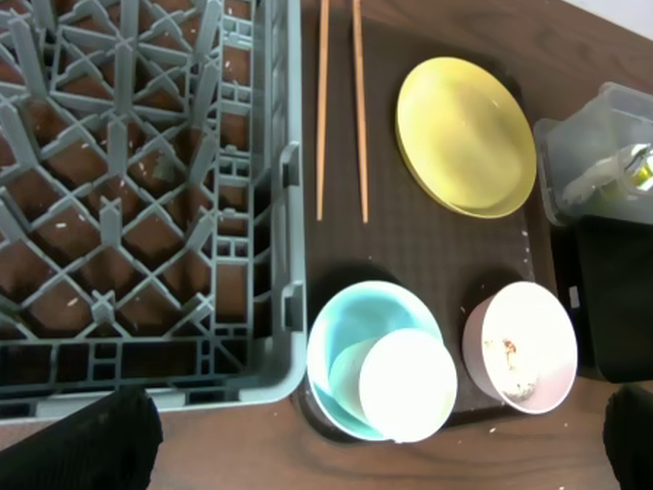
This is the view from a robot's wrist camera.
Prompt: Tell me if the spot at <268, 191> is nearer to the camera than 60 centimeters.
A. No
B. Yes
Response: B. Yes

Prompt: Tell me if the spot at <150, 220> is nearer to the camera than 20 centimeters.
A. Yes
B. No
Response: B. No

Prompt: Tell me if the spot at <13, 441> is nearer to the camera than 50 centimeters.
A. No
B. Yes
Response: B. Yes

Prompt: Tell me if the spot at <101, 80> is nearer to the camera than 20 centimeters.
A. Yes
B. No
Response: B. No

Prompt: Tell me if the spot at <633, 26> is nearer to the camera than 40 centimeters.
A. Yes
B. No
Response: B. No

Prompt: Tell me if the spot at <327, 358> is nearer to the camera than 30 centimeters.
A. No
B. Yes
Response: A. No

